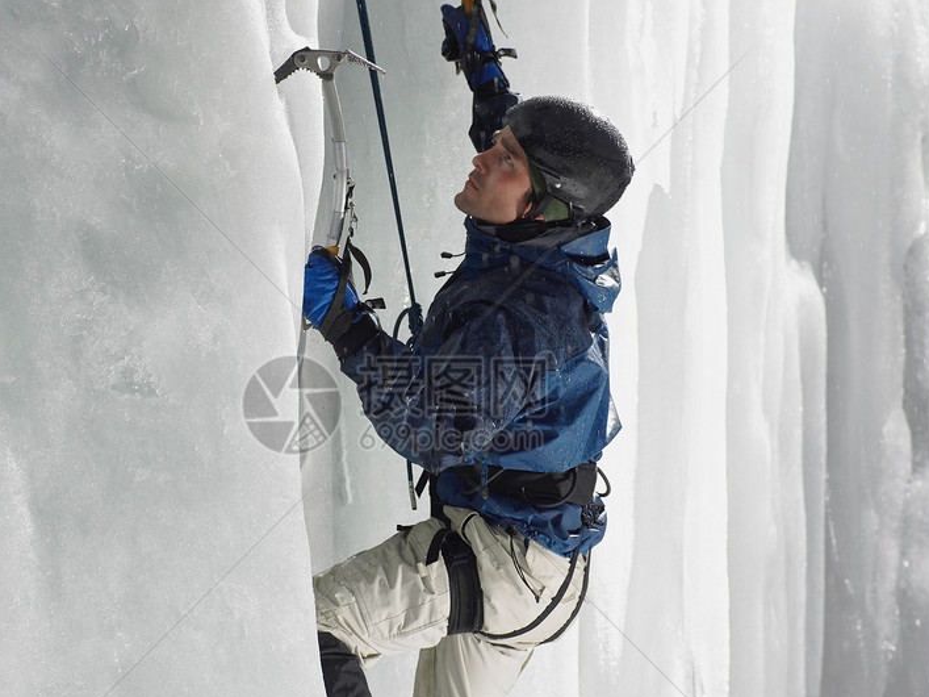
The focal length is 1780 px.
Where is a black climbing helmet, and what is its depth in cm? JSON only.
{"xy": [570, 155], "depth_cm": 336.1}
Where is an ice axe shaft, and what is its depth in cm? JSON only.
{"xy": [335, 133], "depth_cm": 343.0}
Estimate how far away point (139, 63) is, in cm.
290.5
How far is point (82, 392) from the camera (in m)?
2.771
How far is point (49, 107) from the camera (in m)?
2.786
